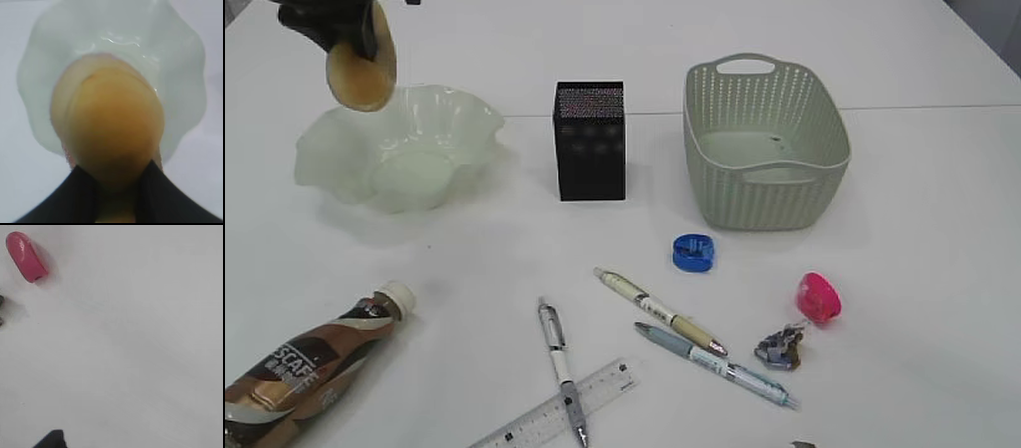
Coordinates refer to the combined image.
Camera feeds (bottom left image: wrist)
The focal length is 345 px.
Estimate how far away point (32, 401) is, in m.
0.32
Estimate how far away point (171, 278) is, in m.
0.32
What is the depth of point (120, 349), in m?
0.32
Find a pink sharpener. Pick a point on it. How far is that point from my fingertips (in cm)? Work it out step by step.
Where the fingertips would meet: at (147, 438), depth ≈ 12.1 cm
Pink sharpener: at (27, 256), depth ≈ 28.5 cm
Forward = object depth − fingertip depth = 28.5 − 12.1 = 16.4 cm
Right of the fingertips ≈ -10.0 cm
Down from the fingertips ≈ -11.5 cm
Distance = √(forward² + right² + down²) = √(16.4² + (-10.0)² + (-11.5)²) = 22.4 cm
